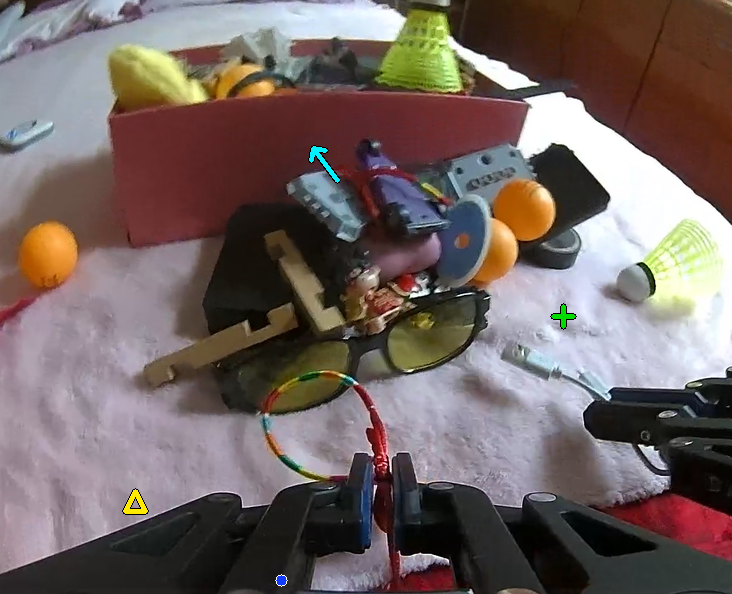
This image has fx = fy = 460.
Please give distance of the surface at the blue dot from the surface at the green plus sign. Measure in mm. about 248 mm
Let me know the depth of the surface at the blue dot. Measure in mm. about 59 mm
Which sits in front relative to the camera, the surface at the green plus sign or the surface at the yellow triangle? the surface at the yellow triangle
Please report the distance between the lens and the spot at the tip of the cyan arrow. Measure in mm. about 270 mm
